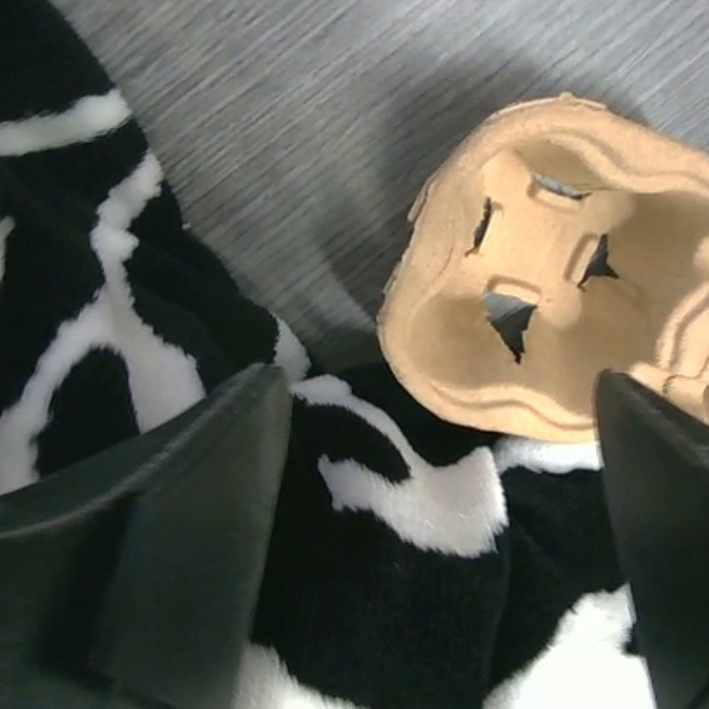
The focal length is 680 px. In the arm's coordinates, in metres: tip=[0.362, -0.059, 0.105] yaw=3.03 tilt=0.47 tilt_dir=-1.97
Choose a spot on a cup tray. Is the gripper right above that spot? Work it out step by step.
Cup tray: pixel (680, 311)
Where the gripper would land: (418, 293)
Error right in the picture ~ 0.082 m
Error up in the picture ~ -0.013 m
Picture right, in the arm's axes = (cos(yaw), sin(yaw)) = (cos(3.03), sin(3.03)) = (-0.994, 0.111)
Picture up, in the arm's axes = (-sin(yaw), cos(yaw)) = (-0.111, -0.994)
Move = error right * picture right + error up * picture up = 0.082 * (-0.994, 0.111) + (-0.013) * (-0.111, -0.994) = (-0.080, 0.022) m
Target = tip + move = (0.362, -0.059) + (-0.080, 0.022) = (0.282, -0.037) m
Length of the move = sqrt((-0.080)**2 + 0.022**2) = 0.083 m
Lined up (within 0.02 m)? 0.083 >= 0.02, so no
